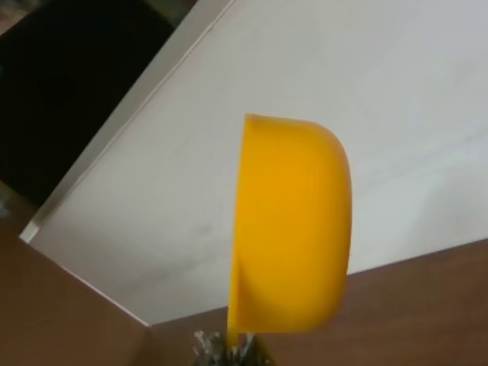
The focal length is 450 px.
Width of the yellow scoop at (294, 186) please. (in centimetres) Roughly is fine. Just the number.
3

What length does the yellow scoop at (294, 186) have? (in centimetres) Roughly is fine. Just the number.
5

